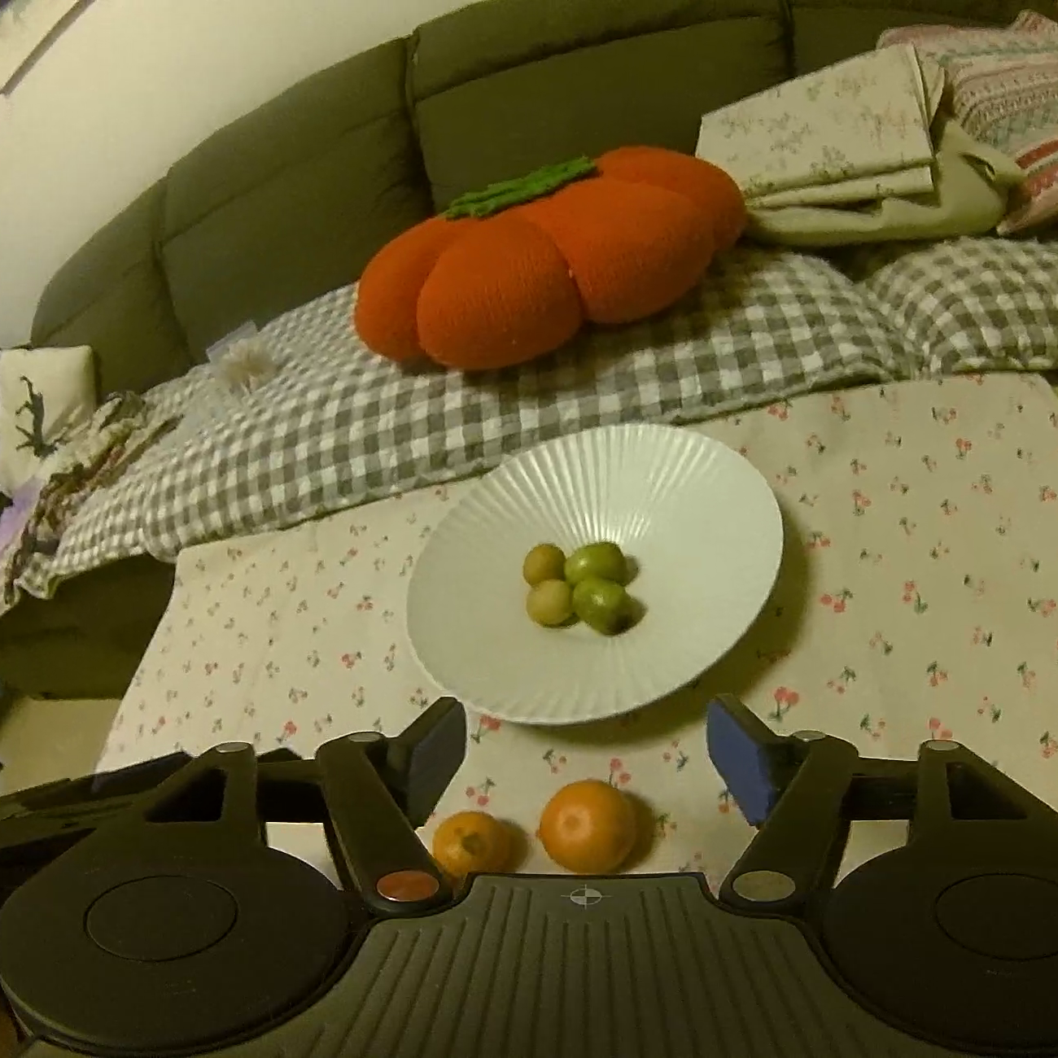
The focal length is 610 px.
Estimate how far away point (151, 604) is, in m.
0.639
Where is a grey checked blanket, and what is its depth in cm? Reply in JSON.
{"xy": [340, 427], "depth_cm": 50.3}
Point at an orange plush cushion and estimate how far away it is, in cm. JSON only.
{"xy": [503, 288], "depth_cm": 40.7}
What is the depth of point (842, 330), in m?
0.417
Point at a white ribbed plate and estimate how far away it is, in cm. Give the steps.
Position in the image: (697, 519)
Opposite edges: (411, 644), (776, 503)
Size in the image = sqrt((776 - 411)**2 + (644 - 503)**2) = 391 px
Actual size ~ 21.4 cm
Depth = focal length * actual size / size in the image = 610 * 21.4 / 391 = 33.4 cm
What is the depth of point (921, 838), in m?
0.060
